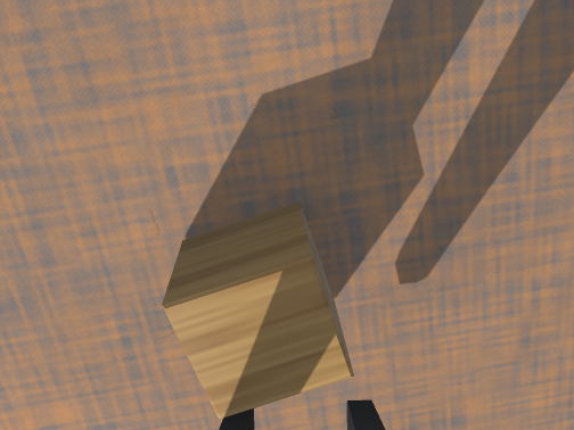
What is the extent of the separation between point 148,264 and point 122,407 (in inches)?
1.72

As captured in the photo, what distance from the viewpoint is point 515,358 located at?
5.46 inches

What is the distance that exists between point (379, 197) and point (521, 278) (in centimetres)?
4.5

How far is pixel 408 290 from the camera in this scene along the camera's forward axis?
5.04 inches

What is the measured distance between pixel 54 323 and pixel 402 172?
0.09 meters

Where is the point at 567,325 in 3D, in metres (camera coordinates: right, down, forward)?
(0.077, 0.031, 0.135)

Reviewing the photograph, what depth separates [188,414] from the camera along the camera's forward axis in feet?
0.46

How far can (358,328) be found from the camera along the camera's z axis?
132mm

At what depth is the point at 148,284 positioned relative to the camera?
123 millimetres

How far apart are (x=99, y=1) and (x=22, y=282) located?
0.219 ft

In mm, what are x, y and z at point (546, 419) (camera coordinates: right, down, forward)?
(77, 61, 148)

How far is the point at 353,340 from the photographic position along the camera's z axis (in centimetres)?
13.3

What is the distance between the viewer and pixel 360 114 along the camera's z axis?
0.361 ft

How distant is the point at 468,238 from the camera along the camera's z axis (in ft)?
0.40
